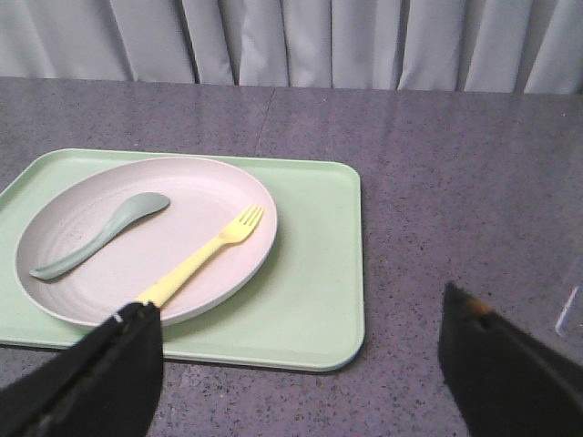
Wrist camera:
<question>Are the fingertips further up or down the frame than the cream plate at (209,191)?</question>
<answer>Down.</answer>
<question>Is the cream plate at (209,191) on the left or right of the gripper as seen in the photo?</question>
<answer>Left.</answer>
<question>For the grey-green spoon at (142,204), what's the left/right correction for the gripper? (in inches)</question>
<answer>Left: 5.9 inches.</answer>
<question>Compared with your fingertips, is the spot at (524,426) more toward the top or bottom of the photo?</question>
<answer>Bottom.</answer>
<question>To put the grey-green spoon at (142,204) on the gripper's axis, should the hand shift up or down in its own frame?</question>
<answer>Down.</answer>
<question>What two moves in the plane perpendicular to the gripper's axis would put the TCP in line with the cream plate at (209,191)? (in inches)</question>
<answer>Left: 3.5 inches, down: 3.2 inches.</answer>
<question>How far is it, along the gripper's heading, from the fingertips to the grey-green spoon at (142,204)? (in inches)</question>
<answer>Approx. 12.7 inches.</answer>
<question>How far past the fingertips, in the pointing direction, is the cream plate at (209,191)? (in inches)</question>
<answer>Approx. 13.9 inches.</answer>
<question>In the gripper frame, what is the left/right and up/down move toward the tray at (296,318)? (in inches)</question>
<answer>Right: 0.1 inches, down: 5.4 inches.</answer>
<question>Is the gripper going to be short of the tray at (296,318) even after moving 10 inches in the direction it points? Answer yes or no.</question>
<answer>No.</answer>
